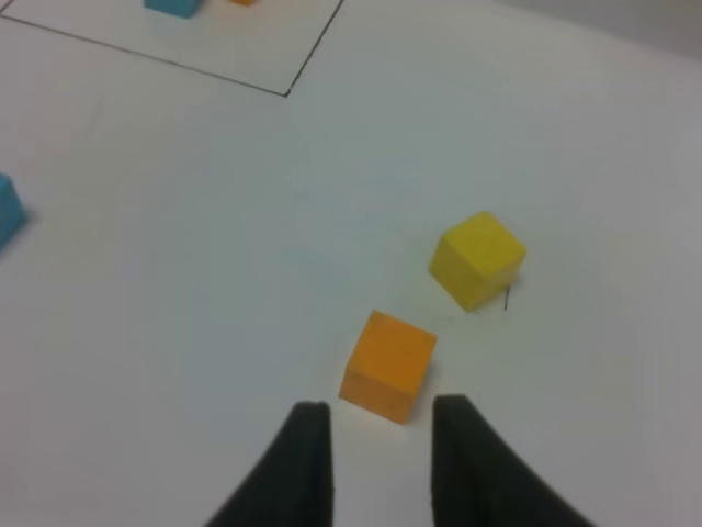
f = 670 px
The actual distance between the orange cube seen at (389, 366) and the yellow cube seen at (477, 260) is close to nine centimetres.
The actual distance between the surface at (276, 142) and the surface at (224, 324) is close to seventeen centimetres.
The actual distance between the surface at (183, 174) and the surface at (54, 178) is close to eight centimetres.
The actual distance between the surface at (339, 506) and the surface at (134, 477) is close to twenty-seven centimetres.
